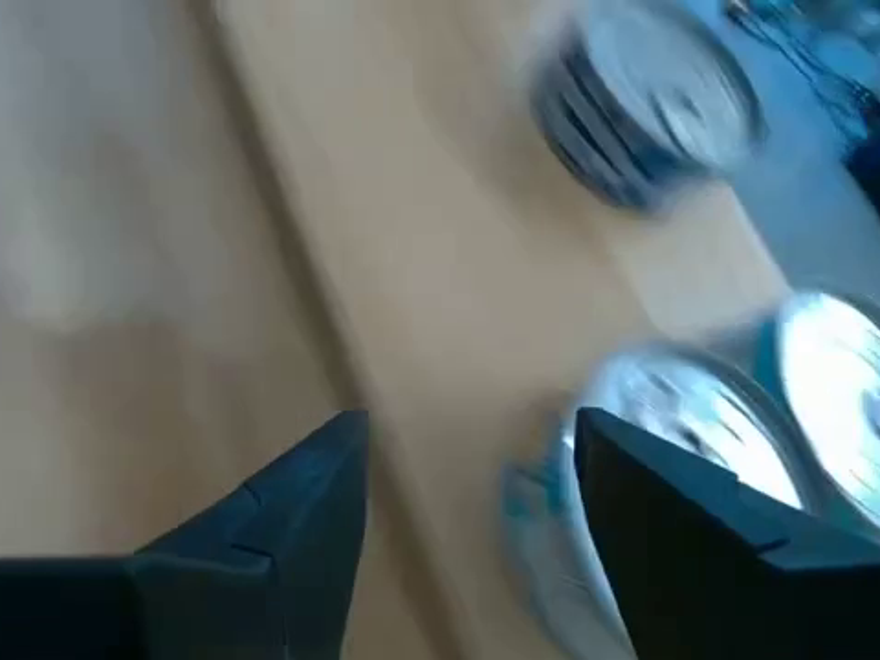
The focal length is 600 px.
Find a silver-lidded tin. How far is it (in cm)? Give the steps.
Position in the image: (646, 101)
Edges: (570, 31), (710, 171)
Apparent size = √((710 - 570)² + (171 - 31)²) = 198 px
True size ≈ 7.0 cm
Depth = focal length × true size / apparent size = 600 × 7.0 / 198 = 21.2 cm
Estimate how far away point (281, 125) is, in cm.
18.2
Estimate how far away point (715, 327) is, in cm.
22.3
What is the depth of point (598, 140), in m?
0.209
